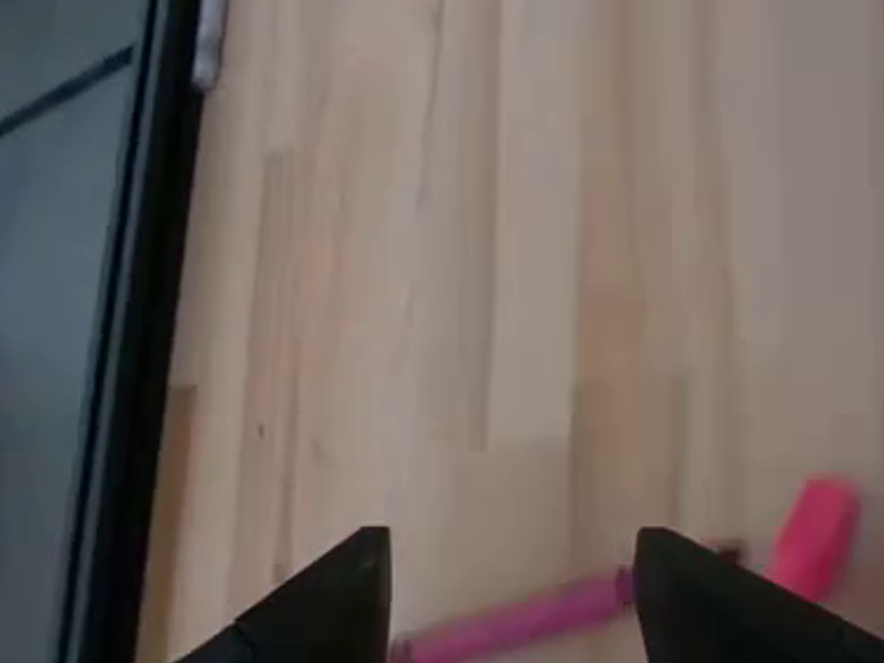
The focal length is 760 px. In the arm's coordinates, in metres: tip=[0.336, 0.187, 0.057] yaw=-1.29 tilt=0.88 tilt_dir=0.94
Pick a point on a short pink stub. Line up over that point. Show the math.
Short pink stub: pixel (812, 534)
Spot straight below the gripper: (678, 593)
Gap right in the image ≈ 0.027 m
Gap up in the image ≈ 0.009 m
Image right, in the arm's axes = (cos(yaw), sin(yaw)) = (cos(-1.29), sin(-1.29)) = (0.277, -0.961)
Image up, in the arm's axes = (-sin(yaw), cos(yaw)) = (0.961, 0.277)
Move = gap right × image right + gap up × image up = 0.027 × (0.277, -0.961) + 0.009 × (0.961, 0.277) = (0.016, -0.023) m
New position = tip + move = (0.336, 0.187) + (0.016, -0.023) = (0.352, 0.164) m
Distance to move = √(0.016² + (-0.023)²) = 0.028 m
Already lined up (within 0.02 m)? 0.028 ≥ 0.02, so no
